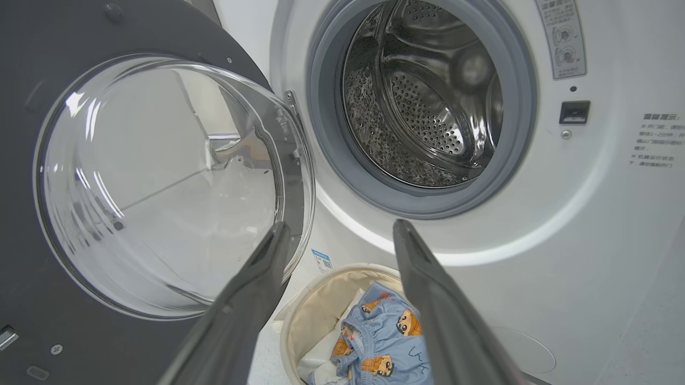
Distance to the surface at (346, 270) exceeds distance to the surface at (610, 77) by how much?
about 31.7 cm
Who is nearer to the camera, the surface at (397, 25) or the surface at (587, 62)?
the surface at (587, 62)
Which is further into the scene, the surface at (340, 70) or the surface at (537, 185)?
the surface at (340, 70)
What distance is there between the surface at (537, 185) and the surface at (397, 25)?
about 47.3 cm
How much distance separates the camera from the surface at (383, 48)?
about 63.5 cm
